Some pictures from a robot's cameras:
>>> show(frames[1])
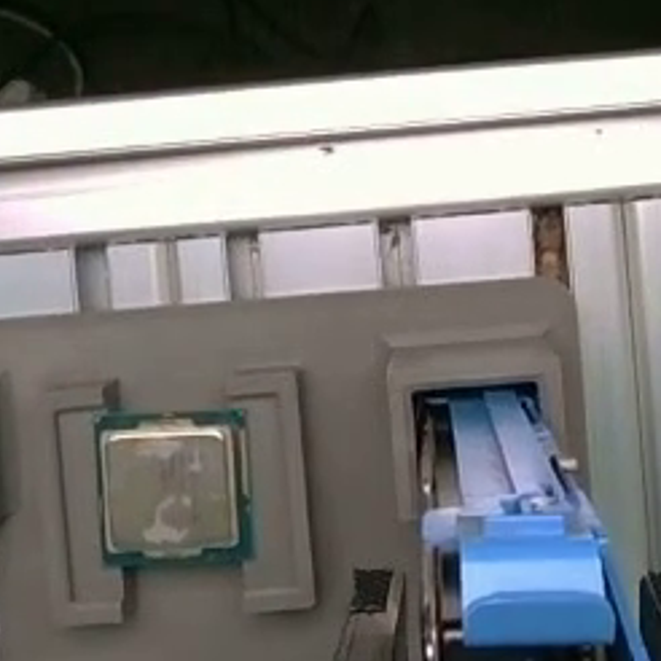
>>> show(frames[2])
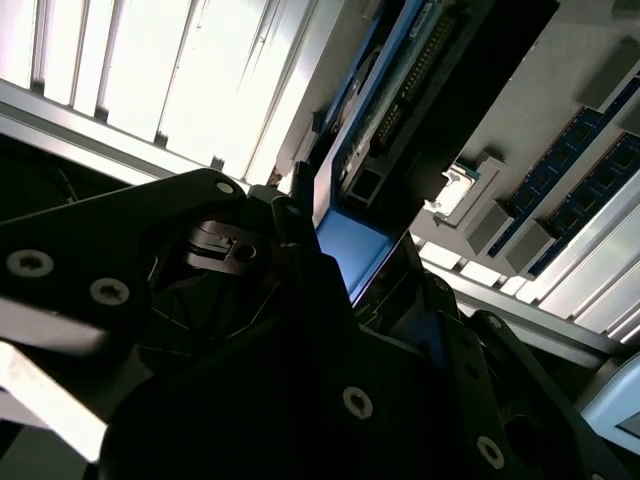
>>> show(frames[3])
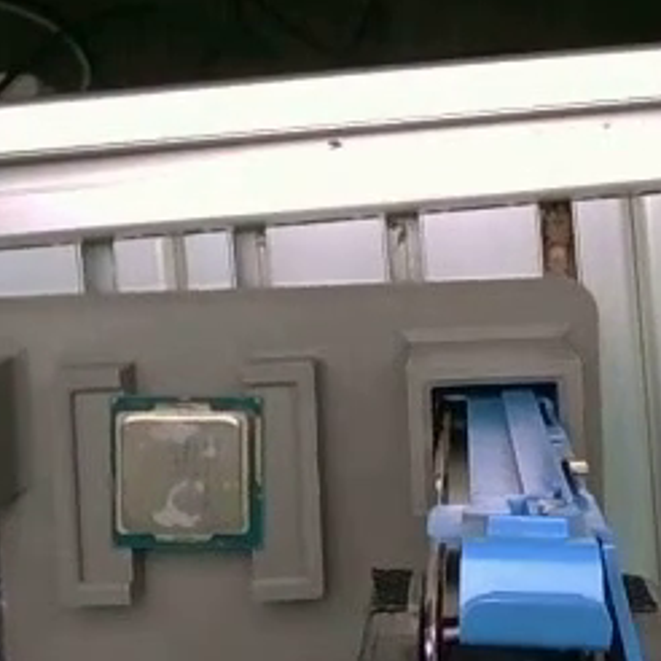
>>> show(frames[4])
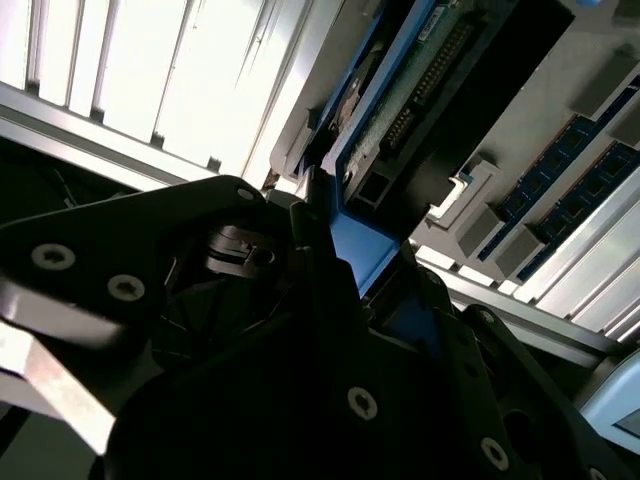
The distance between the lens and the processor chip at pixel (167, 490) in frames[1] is 10.2 inches.
